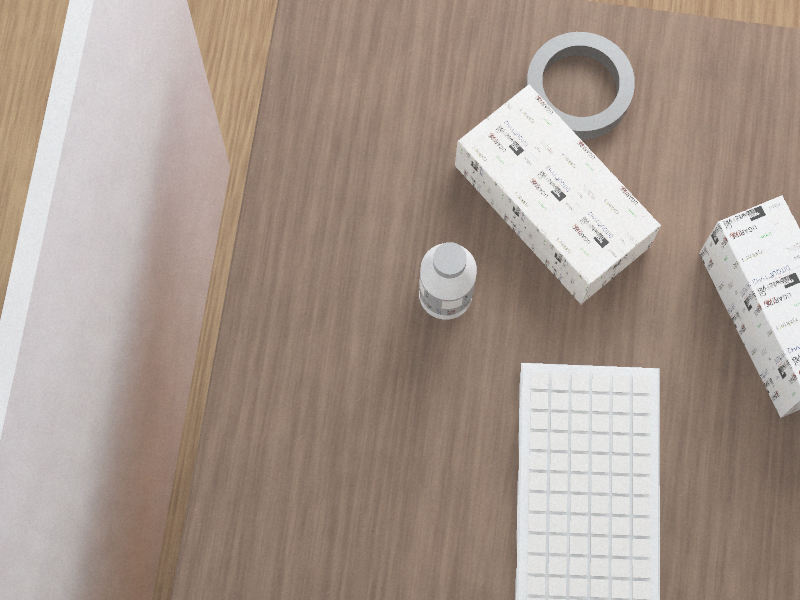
the spot at pixel <585, 598> depth (from camera):
1.50 m
the box at <555, 194> ↔ the keyboard at <588, 483> distance:
0.27 m
camera-to-spot at pixel <615, 0> distance:
2.42 m
the keyboard at <588, 483> distance from lens:
1.53 m
3D distance between the bottle at <447, 280> and the spot at pixel <626, 465>:
0.24 m
